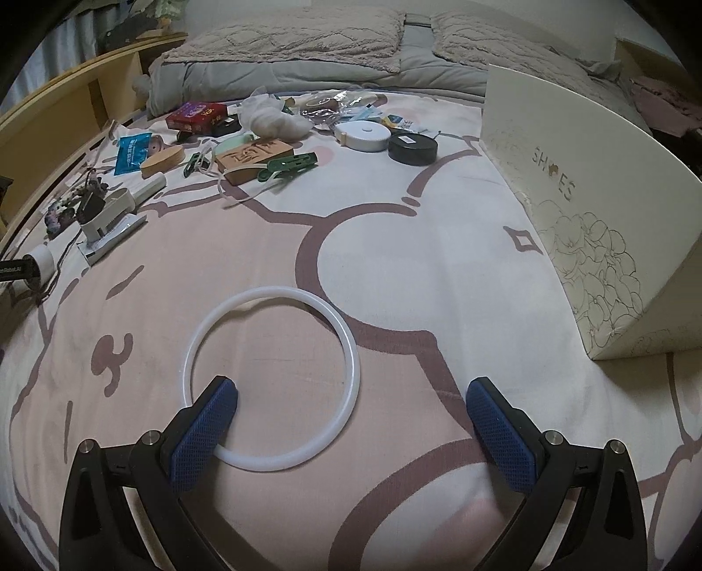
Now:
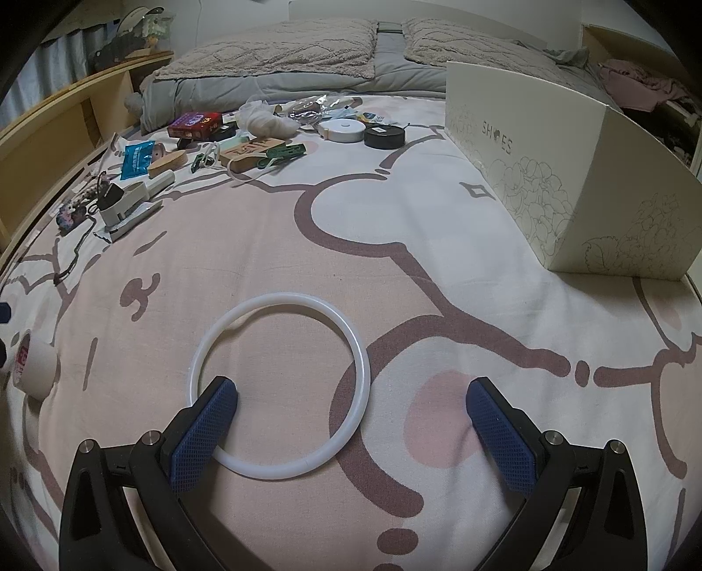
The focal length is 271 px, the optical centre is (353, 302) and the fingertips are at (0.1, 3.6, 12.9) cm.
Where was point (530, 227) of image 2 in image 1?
[581, 302]
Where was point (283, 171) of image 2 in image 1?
[288, 188]
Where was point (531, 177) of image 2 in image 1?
[595, 242]
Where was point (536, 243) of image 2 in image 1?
[585, 324]
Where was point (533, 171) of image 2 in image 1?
[600, 236]
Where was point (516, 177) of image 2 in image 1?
[574, 232]
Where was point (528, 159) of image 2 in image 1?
[595, 218]
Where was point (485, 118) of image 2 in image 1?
[538, 145]
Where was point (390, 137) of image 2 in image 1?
[420, 151]
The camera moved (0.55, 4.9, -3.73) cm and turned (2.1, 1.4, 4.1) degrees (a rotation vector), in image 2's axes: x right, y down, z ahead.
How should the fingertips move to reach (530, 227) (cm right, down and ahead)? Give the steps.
Same point in image 1: (581, 302)
Lens distortion: too large to triangulate
Depth: about 16.1 cm
Right of the camera: about 12.8 cm
Down from the camera: about -5.4 cm
Offset = (right, down, depth) - fingertips = (12.8, -5.4, 16.1) - (0.1, 3.6, 12.9) = (12.7, -9.0, 3.2) cm
Would the fingertips close on that exact spot? no
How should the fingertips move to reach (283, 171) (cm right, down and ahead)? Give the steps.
Same point in image 1: (288, 188)
Lens distortion: too large to triangulate
Depth: about 23.1 cm
Right of the camera: about -6.7 cm
Down from the camera: about -12.5 cm
Offset = (right, down, depth) - fingertips = (-6.7, -12.5, 23.1) - (0.1, 3.6, 12.9) = (-6.8, -16.1, 10.2) cm
Would the fingertips close on that exact spot? no
